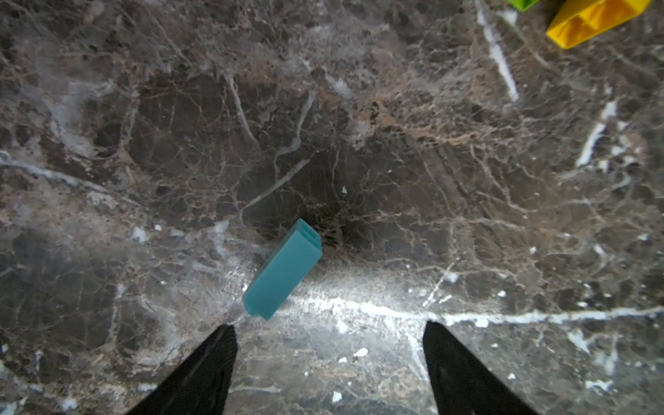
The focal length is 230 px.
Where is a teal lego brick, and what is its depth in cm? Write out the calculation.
Pixel: (296, 255)
Edges: (266, 259), (297, 284)
Span in pixels = sqrt((297 - 266)**2 + (284 - 259)**2) = 40 px
Real span ~ 1.7 cm
Distance from the camera = focal length * real span / span in pixels = 230 * 1.7 / 40 = 9.8 cm
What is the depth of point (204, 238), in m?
0.13
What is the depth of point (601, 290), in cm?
14.6
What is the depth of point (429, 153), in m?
0.13
